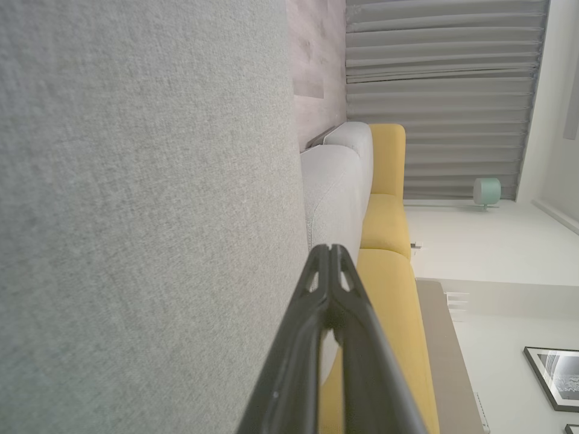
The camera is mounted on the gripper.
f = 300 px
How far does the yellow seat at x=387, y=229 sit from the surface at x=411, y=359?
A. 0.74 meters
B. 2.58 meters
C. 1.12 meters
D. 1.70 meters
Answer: C
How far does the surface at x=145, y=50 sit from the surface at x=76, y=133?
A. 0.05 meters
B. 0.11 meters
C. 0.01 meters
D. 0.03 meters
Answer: A
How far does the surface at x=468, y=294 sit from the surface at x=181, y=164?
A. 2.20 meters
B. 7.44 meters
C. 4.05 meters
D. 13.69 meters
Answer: A
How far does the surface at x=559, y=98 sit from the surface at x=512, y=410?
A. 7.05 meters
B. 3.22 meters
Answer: B
